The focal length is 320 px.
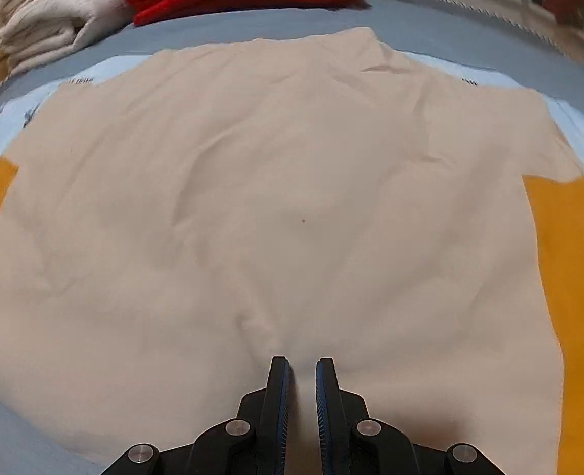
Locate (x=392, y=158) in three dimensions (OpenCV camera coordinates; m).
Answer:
(0.057, -0.046, 0.170)

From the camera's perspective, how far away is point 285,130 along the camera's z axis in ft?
0.59

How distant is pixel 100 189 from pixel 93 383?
119 millimetres

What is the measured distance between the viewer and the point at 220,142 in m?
0.18

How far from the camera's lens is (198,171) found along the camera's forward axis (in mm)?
168

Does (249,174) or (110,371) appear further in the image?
(249,174)

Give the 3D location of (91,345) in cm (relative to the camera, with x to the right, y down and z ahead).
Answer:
(-10.4, 5.1, 13.1)

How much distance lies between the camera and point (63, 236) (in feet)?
0.54

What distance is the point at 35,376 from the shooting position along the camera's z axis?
11.9 centimetres

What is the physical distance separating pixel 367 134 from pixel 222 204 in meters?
0.09

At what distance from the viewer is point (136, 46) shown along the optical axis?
0.50m

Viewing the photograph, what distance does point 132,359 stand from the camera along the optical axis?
0.13 metres

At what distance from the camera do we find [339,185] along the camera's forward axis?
15.9 cm

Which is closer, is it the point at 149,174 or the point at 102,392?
the point at 102,392

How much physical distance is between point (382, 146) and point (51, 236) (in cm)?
21.6

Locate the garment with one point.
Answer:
[246,218]

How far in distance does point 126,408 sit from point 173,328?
0.150ft
